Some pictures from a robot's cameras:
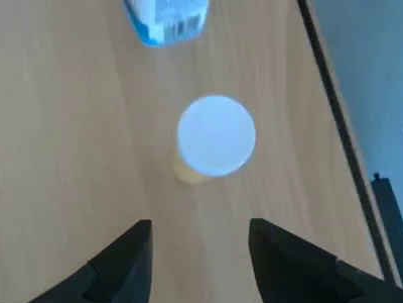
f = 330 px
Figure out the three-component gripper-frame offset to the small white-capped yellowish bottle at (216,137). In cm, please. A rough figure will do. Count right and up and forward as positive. 0, 3, 1
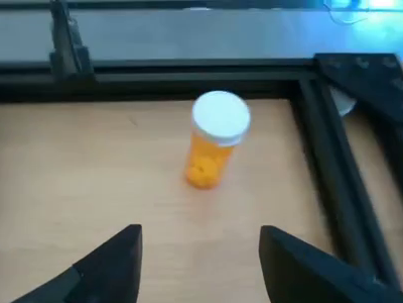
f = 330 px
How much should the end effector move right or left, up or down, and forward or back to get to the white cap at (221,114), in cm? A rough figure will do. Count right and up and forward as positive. 1, 3, 6
